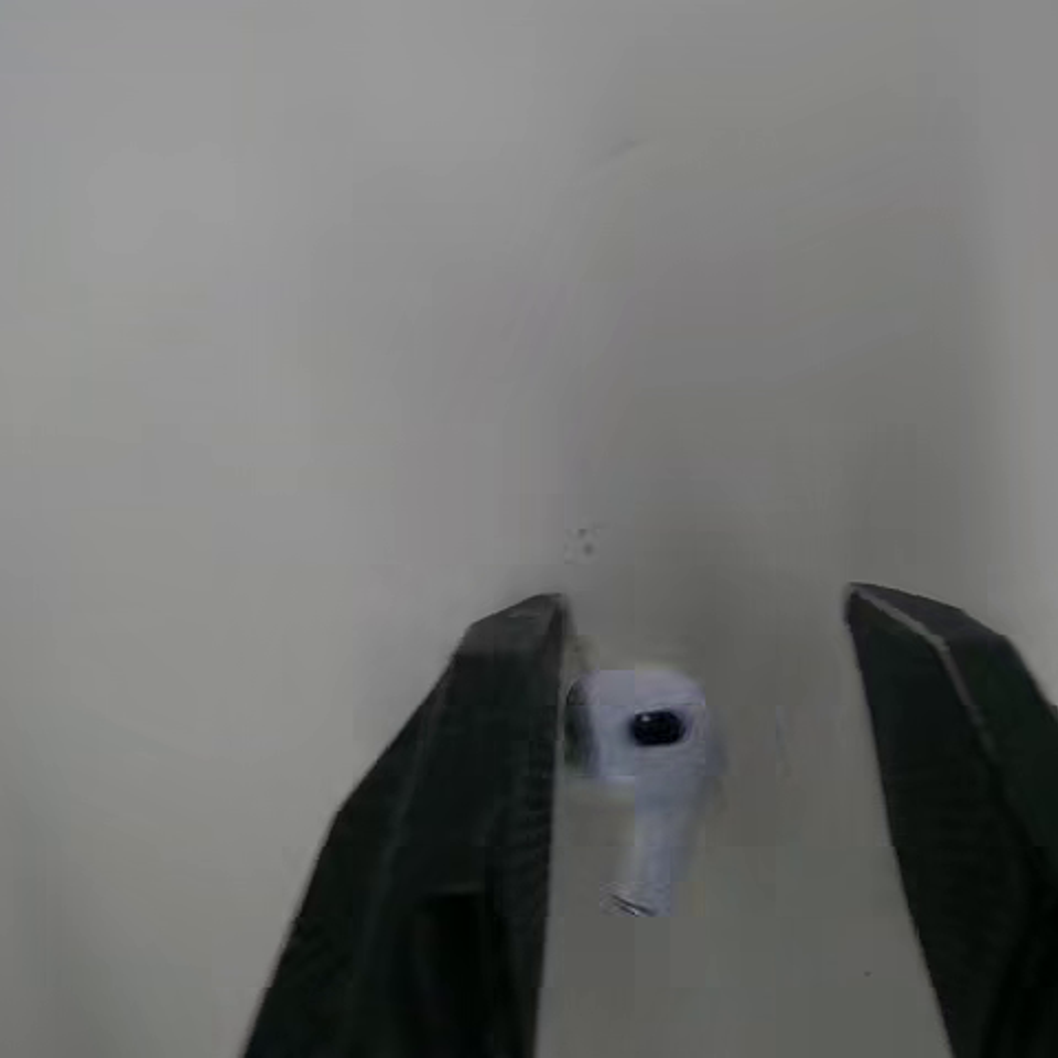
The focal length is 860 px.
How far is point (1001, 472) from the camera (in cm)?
10.4
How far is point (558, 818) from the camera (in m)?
0.10
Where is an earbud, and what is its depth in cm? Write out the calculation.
Pixel: (642, 732)
Edges: (619, 671), (683, 873)
Size in the image = sqrt((683 - 619)**2 + (873 - 671)**2) = 212 px
Physical size ~ 2.5 cm
Distance from the camera = focal length * physical size / size in the image = 860 * 2.5 / 212 = 10.1 cm
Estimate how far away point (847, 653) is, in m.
0.10
